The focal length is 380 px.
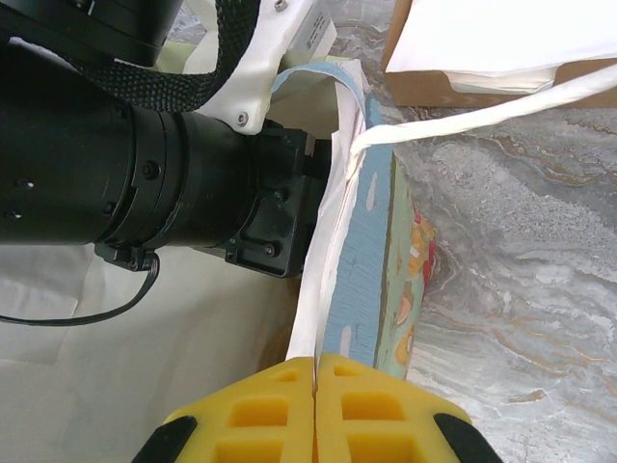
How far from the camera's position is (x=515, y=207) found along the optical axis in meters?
0.312

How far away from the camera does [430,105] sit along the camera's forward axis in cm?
37.7

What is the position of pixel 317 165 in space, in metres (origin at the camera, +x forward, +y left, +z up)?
(0.172, -0.004, 0.030)

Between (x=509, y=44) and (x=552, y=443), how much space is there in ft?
0.995

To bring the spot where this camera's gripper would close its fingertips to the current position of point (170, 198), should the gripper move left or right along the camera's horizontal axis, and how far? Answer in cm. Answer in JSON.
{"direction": "left", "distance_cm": 4.7}

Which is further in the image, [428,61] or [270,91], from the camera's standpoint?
[428,61]

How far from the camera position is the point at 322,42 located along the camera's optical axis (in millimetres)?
188

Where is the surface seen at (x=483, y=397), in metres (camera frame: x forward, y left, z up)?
(0.277, -0.129, -0.123)

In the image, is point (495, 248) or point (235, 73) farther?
point (495, 248)

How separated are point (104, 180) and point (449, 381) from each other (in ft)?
0.921

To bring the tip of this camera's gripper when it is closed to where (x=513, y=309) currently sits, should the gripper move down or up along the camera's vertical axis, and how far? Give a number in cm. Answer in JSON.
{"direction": "down", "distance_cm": 2.4}

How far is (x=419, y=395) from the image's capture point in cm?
6.9

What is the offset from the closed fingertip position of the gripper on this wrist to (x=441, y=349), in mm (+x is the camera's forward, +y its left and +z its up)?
(207, -104, -59)

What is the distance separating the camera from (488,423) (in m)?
0.270

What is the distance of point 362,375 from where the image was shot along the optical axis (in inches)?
3.08

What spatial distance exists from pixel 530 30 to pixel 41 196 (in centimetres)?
36.5

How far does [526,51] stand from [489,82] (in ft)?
0.110

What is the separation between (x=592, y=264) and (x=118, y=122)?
1.041ft

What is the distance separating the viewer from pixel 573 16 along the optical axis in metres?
0.296

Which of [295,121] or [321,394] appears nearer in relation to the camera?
[321,394]

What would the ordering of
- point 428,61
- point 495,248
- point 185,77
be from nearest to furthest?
point 185,77 < point 495,248 < point 428,61

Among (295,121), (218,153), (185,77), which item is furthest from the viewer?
(295,121)

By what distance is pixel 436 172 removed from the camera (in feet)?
1.162

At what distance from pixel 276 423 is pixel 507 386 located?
0.262 m

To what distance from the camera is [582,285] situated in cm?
27.3

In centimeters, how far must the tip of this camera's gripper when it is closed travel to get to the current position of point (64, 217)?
7.8

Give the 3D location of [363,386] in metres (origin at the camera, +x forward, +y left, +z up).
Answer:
(0.074, -0.011, -0.030)
